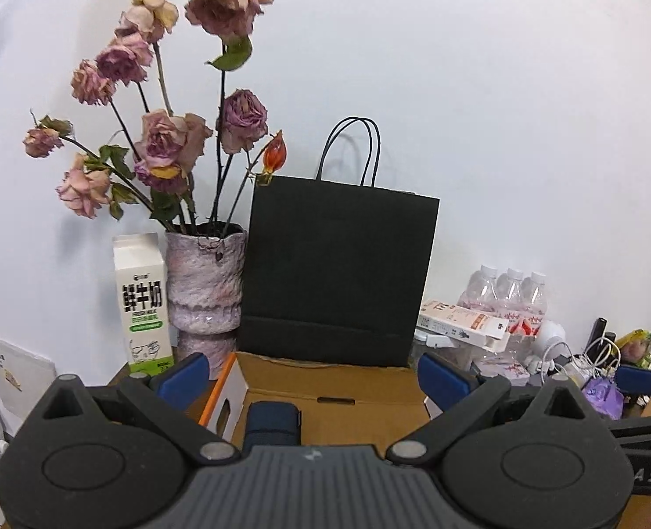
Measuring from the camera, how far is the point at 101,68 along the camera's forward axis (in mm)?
228

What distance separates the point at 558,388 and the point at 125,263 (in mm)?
463

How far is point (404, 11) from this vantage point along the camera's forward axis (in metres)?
0.439

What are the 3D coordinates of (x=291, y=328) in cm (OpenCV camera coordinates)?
(-4.8, 9.2, 46.5)

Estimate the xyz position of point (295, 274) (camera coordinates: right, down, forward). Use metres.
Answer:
(-0.042, 0.013, 0.450)

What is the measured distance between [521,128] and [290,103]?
1.385 feet

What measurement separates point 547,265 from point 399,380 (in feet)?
1.295

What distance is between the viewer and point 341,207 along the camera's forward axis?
1.411ft

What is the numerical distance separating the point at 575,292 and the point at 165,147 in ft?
2.640

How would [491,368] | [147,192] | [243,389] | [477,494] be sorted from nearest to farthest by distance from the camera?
[477,494] → [147,192] → [243,389] → [491,368]

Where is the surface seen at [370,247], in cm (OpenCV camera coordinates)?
(6.0, -2.3, 43.8)

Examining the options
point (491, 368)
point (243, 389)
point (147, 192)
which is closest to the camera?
point (147, 192)

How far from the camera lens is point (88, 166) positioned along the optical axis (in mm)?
301

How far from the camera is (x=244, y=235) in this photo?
18.33 inches

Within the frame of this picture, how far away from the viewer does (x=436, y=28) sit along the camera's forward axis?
44.7 cm

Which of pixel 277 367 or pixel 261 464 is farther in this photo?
pixel 277 367

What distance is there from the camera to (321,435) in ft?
1.333

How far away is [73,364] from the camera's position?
0.611 metres

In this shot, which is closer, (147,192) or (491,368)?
(147,192)

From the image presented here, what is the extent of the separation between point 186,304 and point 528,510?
46.1cm

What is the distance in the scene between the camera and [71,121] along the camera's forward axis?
47.0cm
